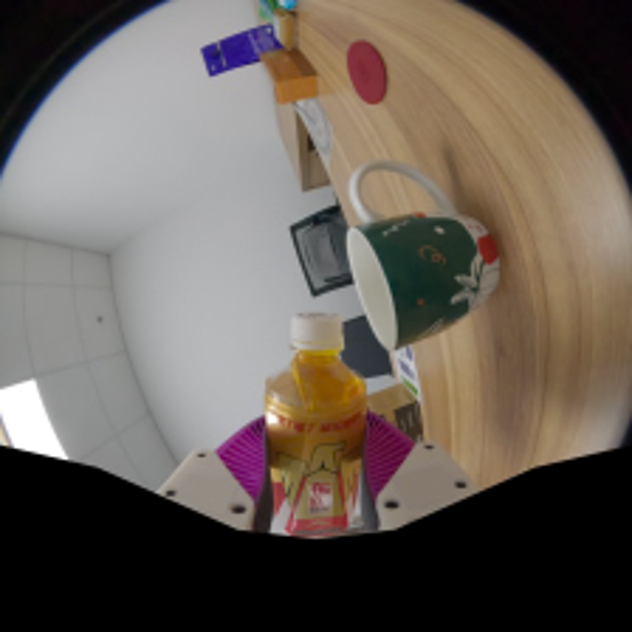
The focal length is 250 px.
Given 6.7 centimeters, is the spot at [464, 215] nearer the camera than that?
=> Nope.
